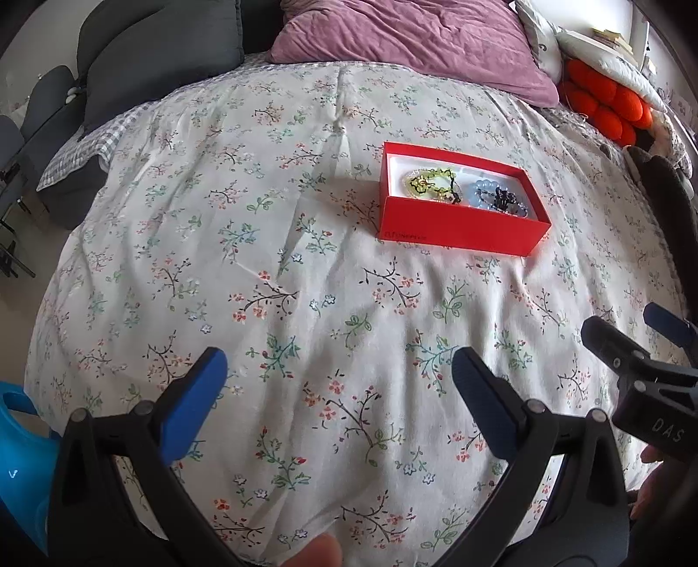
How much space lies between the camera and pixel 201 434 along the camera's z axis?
15.8 cm

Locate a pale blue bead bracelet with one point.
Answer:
(482, 192)

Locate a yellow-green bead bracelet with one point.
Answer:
[430,181]

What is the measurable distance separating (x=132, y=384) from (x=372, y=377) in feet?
0.698

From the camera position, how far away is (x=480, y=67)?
45.9 centimetres

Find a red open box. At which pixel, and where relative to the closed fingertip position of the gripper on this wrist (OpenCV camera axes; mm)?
(462, 229), offset (119, -77, 103)

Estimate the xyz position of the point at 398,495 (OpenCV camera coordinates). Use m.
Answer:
(0.043, 0.154, 0.136)

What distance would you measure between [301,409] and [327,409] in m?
0.019

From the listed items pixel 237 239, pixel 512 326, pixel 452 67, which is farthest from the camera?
pixel 452 67

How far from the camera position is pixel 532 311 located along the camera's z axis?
0.210 metres

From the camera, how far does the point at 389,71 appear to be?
0.423 metres

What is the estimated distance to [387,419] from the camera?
0.169 m

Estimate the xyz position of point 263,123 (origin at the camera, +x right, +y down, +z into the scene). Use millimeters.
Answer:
(-122, -250, 381)

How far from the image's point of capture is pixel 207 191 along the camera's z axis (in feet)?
0.984

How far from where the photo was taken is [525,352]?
0.192 m

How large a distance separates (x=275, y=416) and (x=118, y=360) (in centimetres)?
17.2

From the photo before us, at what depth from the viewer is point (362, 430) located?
6.54 inches

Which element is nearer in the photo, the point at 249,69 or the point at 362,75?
the point at 362,75

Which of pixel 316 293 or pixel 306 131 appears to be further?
pixel 306 131

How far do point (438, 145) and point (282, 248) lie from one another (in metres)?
0.273
